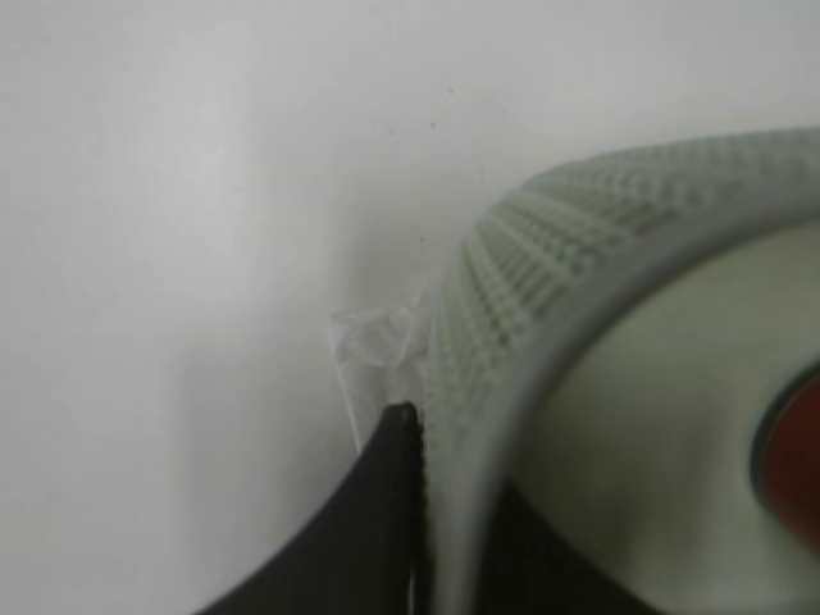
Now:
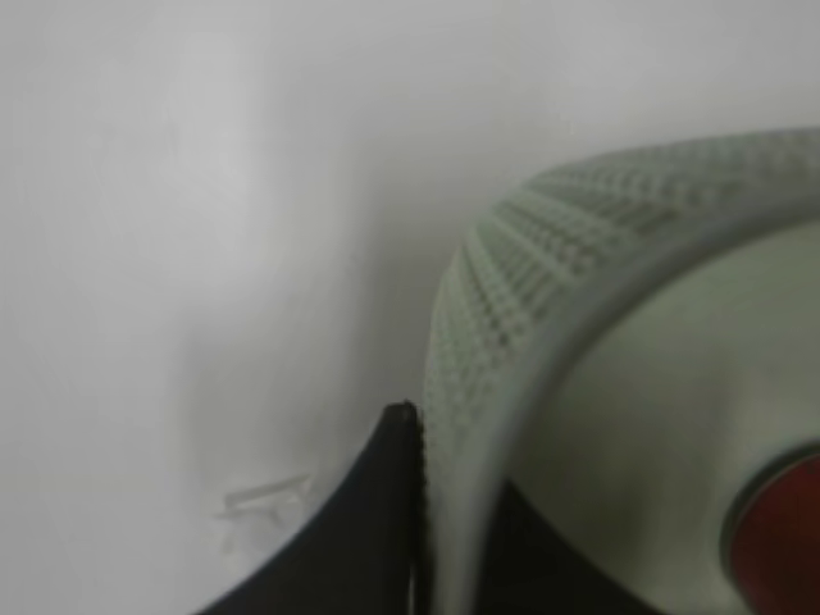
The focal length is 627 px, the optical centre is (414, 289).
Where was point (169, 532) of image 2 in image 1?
[285, 353]
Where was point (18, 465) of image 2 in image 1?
[143, 279]
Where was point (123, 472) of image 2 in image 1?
[244, 289]
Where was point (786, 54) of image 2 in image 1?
out of view
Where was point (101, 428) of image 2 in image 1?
[225, 244]
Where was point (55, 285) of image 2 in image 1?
[186, 96]
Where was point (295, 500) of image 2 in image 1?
[406, 322]
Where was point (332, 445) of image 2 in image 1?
[442, 269]
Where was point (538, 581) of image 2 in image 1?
on the gripper
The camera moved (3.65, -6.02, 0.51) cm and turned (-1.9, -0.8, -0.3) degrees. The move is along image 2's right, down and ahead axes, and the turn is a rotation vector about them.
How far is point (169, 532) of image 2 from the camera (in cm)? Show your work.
In image 1: (285, 353)
Lens distortion: small
Without the rotation = (285, 353) rotated by (1.9, 0.8, 0.3) degrees = (294, 331)
Shift in y = 331 - 532 = -201 px
Pixels from centre = 331 - 289 = 42 px
Depth = (focal length × move down - pixels from centre × move ahead) / shift = (627 × (-6.02) - 42 × 0.51) / (-201) = (-3774.54 - 21.42) / (-201) = -3795.96 / (-201) = 18.9 cm
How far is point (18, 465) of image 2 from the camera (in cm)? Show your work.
In image 1: (143, 279)
Lens distortion: small
Without the rotation = (143, 279) rotated by (1.9, 0.8, 0.3) degrees = (153, 257)
Shift in y = 257 - 465 = -208 px
Pixels from centre = 257 - 289 = -32 px
Depth = (focal length × move down - pixels from centre × move ahead) / shift = (627 × (-6.02) - (-32) × 0.51) / (-208) = (-3774.54 - (-16.32)) / (-208) = -3758.22 / (-208) = 18.1 cm
